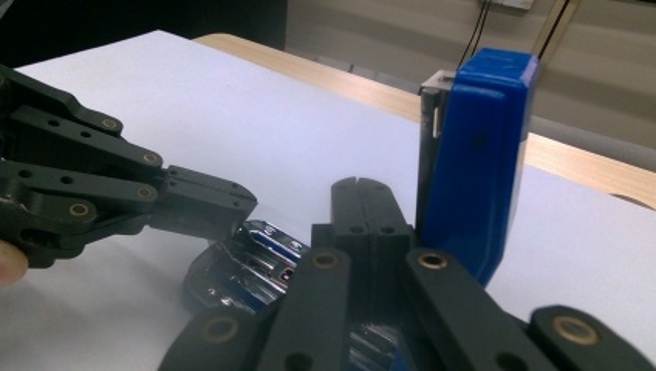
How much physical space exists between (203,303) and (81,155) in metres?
0.08

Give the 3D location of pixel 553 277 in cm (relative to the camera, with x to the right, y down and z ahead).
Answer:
(12.8, 5.3, 18.9)

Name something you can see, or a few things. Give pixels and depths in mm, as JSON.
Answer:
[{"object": "raised blue lid", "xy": [475, 155], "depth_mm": 67}]

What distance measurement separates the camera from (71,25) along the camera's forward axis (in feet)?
2.13

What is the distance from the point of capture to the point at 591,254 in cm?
20.4

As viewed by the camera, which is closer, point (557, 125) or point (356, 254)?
point (356, 254)

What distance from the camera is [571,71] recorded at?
1126 mm

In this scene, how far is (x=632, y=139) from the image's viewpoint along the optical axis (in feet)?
3.74

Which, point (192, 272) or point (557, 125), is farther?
point (557, 125)

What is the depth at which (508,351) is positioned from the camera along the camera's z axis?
0.135 feet

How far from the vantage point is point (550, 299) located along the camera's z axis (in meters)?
0.18

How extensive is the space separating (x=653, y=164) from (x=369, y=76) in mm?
1064

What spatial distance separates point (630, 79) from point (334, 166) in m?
1.29

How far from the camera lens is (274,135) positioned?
10.91 inches

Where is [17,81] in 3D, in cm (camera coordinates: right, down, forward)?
(-11.4, -3.8, 12.3)

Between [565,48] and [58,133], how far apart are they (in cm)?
139.0

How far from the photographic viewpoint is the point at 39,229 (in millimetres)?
102

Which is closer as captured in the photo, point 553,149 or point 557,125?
point 553,149
